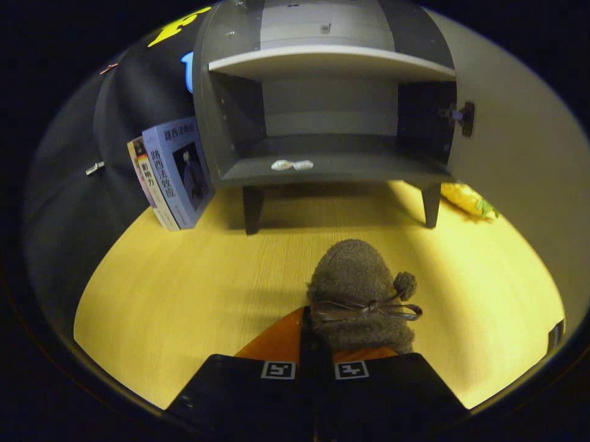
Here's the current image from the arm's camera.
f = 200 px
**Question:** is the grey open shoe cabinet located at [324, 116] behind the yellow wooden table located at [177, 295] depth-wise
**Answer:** Yes.

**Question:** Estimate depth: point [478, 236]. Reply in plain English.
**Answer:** 0.267 m or so.

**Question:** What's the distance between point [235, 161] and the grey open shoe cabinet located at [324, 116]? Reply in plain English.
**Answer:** Looks like 0.298 m.

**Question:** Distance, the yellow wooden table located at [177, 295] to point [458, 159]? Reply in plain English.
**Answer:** That's roughly 0.475 m.

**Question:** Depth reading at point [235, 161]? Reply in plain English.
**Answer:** 0.310 m.

